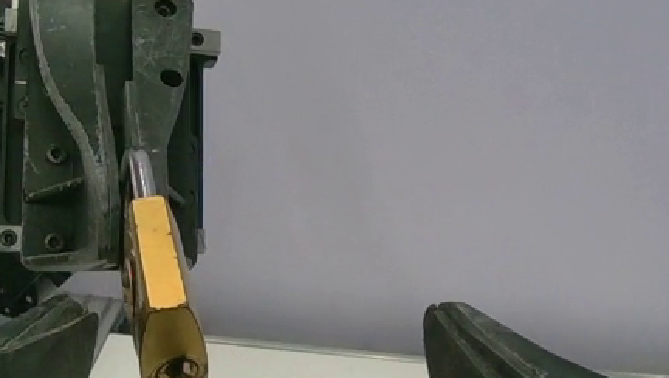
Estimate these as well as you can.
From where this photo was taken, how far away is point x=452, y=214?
71.3cm

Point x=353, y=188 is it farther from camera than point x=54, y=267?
yes

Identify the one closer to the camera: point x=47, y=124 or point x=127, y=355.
point x=47, y=124

